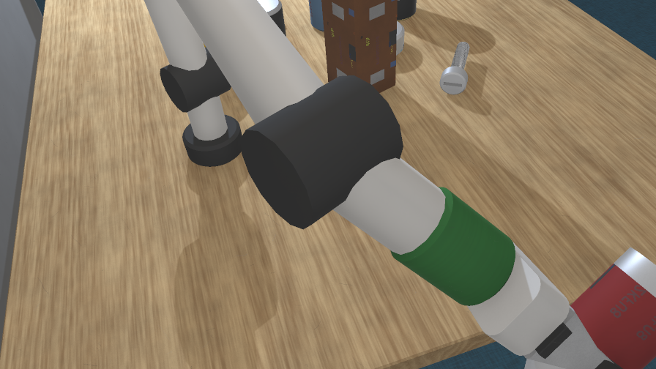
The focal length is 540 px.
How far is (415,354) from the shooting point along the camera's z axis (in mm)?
502

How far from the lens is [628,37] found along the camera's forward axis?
2505 mm

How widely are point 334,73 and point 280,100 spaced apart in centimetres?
53.0

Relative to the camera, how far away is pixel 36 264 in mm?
611

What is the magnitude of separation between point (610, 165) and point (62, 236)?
0.669m

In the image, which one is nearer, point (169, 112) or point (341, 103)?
point (341, 103)

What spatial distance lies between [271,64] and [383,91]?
52.3cm

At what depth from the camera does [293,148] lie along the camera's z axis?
0.249 m

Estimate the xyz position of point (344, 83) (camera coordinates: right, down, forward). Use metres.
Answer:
(0.009, -0.052, 0.278)

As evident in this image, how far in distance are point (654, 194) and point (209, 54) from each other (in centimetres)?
54.6

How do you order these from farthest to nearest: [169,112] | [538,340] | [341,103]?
[169,112] → [538,340] → [341,103]

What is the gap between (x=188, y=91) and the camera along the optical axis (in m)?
0.621

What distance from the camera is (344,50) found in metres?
0.743

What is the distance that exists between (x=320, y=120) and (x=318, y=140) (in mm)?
12

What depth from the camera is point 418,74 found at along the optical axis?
0.826 m

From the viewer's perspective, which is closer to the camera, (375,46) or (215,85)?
(215,85)

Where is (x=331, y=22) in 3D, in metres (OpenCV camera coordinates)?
(0.005, -0.223, 0.738)

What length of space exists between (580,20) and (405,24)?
0.957 feet

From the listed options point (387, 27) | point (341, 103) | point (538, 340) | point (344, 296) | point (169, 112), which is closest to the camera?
point (341, 103)

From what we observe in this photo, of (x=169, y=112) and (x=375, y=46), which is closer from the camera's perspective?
(x=375, y=46)

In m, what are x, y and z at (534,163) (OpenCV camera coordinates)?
(0.257, -0.026, 0.671)

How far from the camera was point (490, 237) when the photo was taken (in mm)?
300

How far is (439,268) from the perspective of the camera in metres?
0.294
